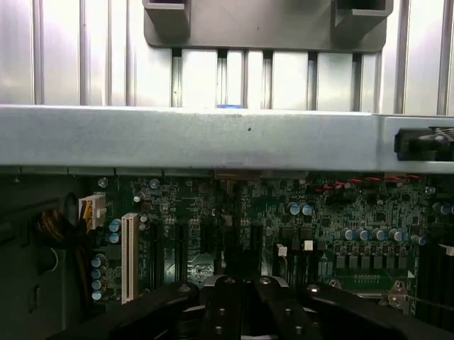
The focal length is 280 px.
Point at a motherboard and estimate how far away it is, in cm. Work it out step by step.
Position in the image: (349, 231)
Endpoints: (93, 243), (426, 233)
Span in the image = √((426 − 93)² + (243 − 233)²) = 333 px
Physical span ≈ 27.8 cm
Depth = focal length × physical span ÷ span in the image = 280 × 27.8 ÷ 333 = 23.4 cm
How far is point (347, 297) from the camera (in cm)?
9.4
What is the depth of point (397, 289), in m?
0.23
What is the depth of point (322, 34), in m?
0.24
